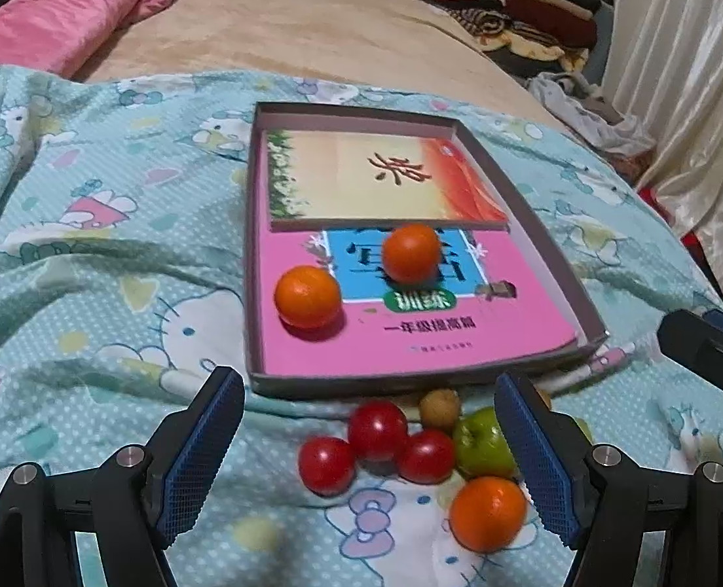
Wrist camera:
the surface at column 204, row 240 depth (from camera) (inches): 10
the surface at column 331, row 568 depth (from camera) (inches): 6
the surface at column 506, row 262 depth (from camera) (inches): 12
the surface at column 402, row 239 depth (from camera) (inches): 10
